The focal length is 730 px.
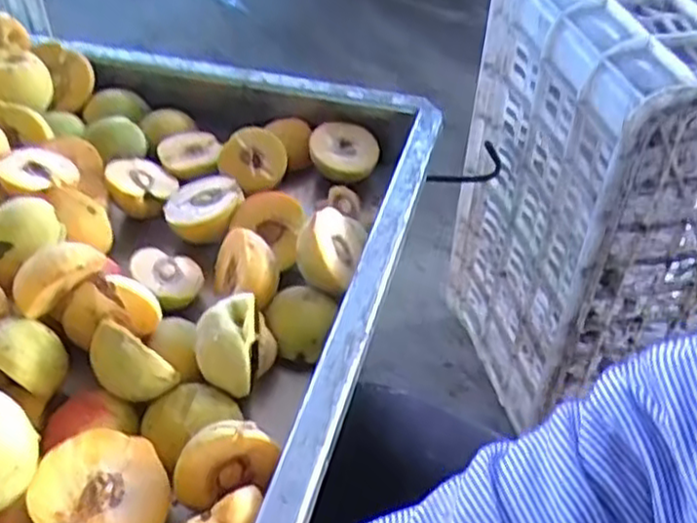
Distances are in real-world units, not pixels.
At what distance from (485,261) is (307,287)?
0.476 metres

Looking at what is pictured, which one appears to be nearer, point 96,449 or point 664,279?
point 96,449

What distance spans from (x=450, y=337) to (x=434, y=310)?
0.233ft

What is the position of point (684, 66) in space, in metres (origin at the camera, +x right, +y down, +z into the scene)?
(0.265, -0.153, 0.578)

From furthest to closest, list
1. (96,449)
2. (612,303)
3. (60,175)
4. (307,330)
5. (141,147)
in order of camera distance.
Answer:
(612,303), (141,147), (60,175), (307,330), (96,449)

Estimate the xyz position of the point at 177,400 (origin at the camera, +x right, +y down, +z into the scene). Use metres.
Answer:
(-0.100, 0.082, 0.431)

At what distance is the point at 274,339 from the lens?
1.561ft

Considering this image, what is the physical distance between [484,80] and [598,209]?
26.4 cm

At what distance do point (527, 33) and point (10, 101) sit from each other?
0.478 meters

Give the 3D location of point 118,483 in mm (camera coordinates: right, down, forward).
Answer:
(-121, 117, 387)

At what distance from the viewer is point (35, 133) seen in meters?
0.601

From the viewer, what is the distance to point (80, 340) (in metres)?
0.457

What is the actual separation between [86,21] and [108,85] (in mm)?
1175

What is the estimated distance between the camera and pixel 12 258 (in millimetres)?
467

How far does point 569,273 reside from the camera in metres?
0.718

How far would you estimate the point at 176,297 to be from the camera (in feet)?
1.649

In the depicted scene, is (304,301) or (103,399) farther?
(304,301)

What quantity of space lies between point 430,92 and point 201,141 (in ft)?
4.010

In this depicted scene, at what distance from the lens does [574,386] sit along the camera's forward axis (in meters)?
0.802

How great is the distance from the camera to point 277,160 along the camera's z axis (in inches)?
24.04

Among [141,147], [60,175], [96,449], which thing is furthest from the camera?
[141,147]

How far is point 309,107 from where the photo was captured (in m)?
0.661

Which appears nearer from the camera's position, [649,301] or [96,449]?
[96,449]
